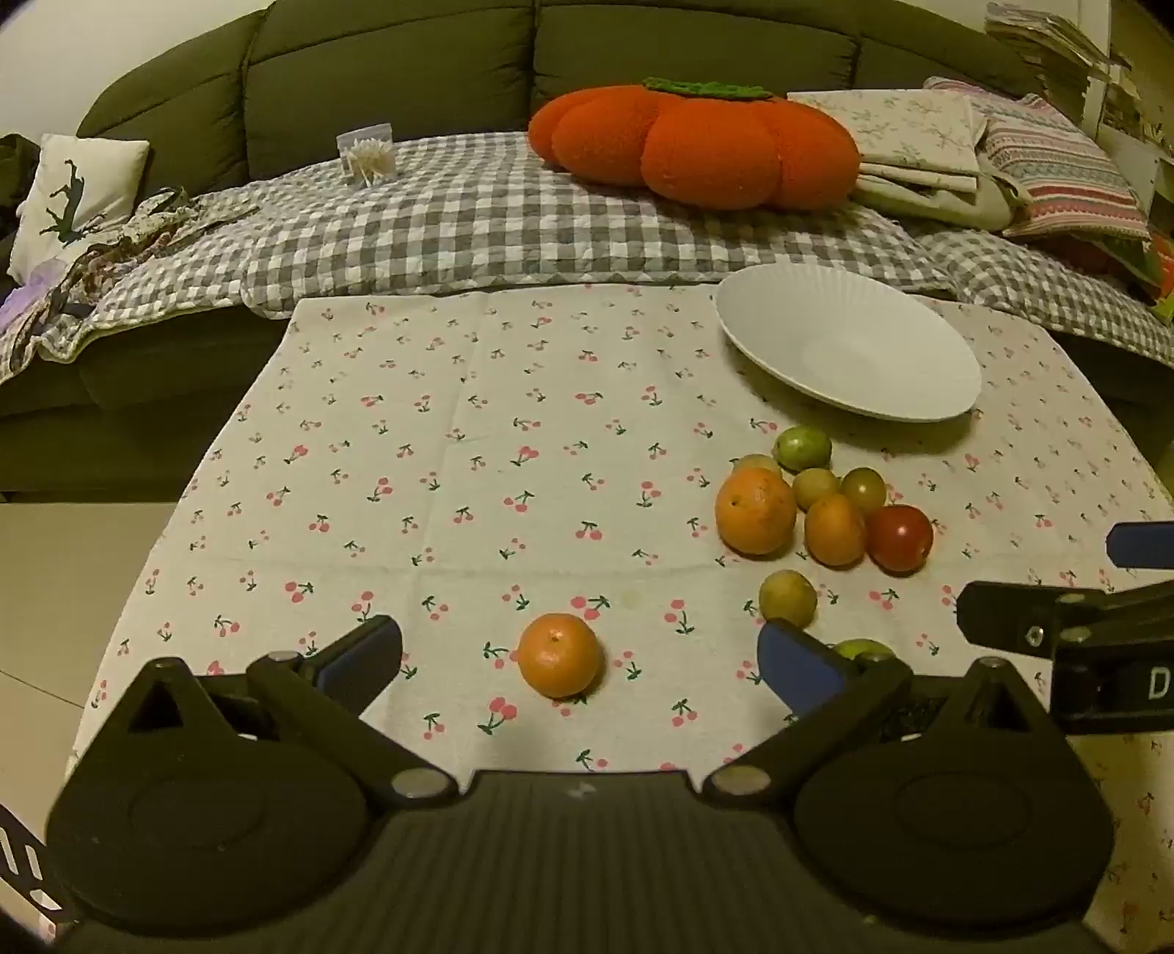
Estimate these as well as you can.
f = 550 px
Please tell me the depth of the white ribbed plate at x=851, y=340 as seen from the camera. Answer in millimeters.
402 millimeters.
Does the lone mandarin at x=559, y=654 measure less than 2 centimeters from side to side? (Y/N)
N.
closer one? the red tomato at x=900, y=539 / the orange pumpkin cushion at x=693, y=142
The red tomato.
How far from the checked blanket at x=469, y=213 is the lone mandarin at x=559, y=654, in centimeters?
42.2 centimeters.
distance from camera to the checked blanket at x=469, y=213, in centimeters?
46.1 centimeters.
